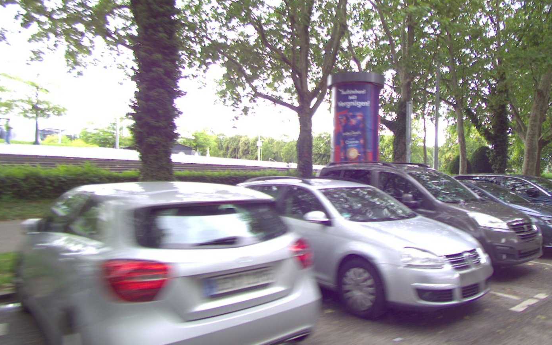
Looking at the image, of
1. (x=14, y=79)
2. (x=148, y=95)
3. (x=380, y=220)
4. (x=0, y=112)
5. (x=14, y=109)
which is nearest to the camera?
(x=380, y=220)

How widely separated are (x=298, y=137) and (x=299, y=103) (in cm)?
150

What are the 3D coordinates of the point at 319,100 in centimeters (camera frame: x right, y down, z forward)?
(207, -325, 1822)

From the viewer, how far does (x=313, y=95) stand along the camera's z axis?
57.4 feet

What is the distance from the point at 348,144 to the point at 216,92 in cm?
1546

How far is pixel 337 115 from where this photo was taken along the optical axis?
10732mm

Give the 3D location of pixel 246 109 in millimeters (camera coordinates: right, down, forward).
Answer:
(-1259, -2704, 17765)

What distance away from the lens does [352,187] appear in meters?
5.38

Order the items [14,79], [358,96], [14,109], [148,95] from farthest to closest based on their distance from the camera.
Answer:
1. [14,109]
2. [14,79]
3. [148,95]
4. [358,96]

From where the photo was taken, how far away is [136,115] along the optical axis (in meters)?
13.6

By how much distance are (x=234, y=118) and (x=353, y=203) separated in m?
10.9

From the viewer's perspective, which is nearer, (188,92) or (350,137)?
(350,137)

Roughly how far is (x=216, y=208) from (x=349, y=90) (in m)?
8.26

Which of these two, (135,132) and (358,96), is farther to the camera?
(135,132)

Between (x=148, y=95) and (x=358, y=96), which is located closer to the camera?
(x=358, y=96)

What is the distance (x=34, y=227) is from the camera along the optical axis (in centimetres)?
407

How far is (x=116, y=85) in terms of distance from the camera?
65.2 feet

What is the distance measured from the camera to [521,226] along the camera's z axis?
18.3 feet

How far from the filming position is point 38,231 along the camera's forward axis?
409 centimetres

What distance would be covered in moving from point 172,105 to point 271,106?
6.27 m

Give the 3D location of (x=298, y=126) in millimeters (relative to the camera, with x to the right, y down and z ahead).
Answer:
(1071, -2042, 17930)

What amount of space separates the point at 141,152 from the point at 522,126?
120 ft

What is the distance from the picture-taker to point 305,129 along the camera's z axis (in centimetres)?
1773
